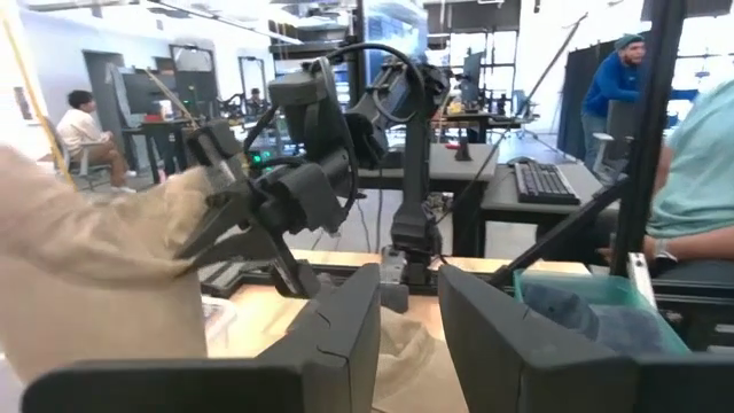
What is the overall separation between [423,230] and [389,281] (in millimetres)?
124

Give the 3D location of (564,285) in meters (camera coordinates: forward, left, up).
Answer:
(0.638, -0.337, -0.130)

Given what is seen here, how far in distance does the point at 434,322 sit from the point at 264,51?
513.3 centimetres

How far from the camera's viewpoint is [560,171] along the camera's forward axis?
129.3 centimetres

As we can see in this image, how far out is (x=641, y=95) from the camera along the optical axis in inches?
21.90

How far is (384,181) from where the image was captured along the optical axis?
1.16 metres

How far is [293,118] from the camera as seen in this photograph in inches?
14.19

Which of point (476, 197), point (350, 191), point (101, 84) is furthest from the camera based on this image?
point (101, 84)

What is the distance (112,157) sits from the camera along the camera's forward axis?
4.02 metres

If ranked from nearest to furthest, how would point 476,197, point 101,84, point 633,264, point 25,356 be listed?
point 25,356
point 633,264
point 476,197
point 101,84

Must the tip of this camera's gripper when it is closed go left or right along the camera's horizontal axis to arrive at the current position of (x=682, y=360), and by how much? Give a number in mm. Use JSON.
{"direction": "right", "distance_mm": 19}

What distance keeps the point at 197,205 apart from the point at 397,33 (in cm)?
108.1

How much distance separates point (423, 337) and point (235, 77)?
16.997 ft

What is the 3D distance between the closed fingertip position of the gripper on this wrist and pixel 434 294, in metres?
0.63

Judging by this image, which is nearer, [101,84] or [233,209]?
[233,209]

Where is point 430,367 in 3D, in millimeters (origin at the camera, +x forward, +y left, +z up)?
(470, -77, -200)

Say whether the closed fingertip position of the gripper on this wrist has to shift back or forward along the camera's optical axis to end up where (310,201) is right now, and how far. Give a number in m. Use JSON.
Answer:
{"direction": "forward", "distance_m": 0.200}

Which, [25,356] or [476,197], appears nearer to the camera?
[25,356]

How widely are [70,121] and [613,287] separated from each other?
15.430 ft

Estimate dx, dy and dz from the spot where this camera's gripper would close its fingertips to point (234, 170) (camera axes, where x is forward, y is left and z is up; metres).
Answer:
(0.215, 0.129, 0.054)

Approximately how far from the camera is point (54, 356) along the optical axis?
256 millimetres

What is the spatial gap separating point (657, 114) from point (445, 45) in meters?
4.32

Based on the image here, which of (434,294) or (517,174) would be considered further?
(517,174)

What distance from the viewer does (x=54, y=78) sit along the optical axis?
4.13 metres

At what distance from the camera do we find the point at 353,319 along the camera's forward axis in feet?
0.23

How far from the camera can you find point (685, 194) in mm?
1015

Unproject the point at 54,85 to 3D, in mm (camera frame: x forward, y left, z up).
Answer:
(4144, 3561, 1405)
